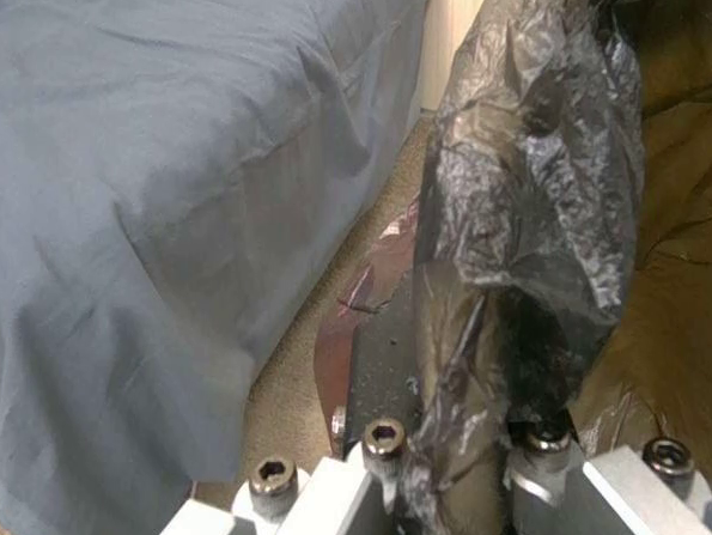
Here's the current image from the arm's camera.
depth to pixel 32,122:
0.46 metres
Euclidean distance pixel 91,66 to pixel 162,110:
0.10 metres
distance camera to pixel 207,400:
0.42 metres
